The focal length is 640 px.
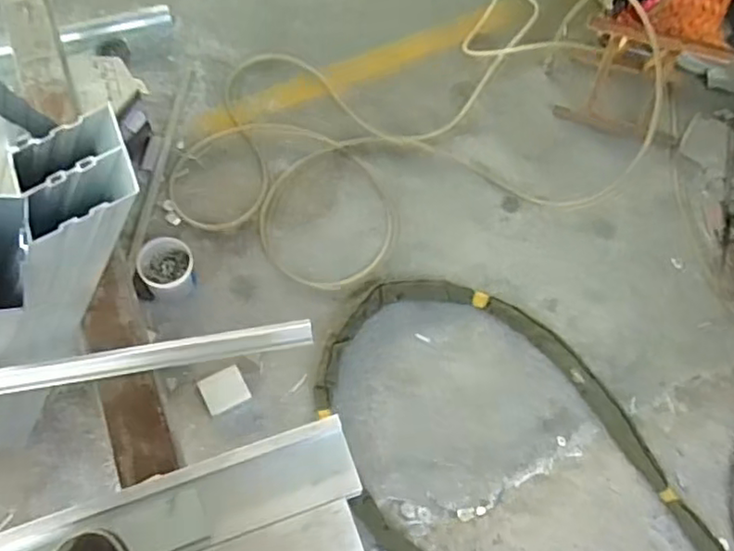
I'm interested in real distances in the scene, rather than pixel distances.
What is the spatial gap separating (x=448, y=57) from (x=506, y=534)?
1320 mm

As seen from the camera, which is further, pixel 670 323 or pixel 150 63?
pixel 150 63

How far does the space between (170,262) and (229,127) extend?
463 mm

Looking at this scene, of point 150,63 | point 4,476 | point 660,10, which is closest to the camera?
point 4,476

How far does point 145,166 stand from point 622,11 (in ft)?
3.94

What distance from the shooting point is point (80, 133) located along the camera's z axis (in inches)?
32.03

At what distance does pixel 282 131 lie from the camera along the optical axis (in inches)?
66.81

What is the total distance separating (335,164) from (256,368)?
21.56 inches

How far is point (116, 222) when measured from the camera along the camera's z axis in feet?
2.52

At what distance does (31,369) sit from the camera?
948mm

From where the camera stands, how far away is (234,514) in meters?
0.73

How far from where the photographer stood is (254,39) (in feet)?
6.18

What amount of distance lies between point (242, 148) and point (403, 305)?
0.61 meters

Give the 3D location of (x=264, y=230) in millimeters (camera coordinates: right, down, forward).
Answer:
(-249, -109, 1534)

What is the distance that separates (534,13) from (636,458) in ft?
3.96

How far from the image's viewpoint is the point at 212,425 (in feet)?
4.37

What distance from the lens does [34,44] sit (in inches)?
46.79

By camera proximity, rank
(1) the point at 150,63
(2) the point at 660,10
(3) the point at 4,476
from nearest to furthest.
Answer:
1. (3) the point at 4,476
2. (2) the point at 660,10
3. (1) the point at 150,63

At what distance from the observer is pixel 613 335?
4.966 ft

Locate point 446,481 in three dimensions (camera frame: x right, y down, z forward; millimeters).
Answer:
(163, 426, 1321)

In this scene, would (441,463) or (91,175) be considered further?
(441,463)

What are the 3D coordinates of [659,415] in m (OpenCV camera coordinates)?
(0.635, 0.303, 1.406)

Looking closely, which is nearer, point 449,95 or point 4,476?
point 4,476
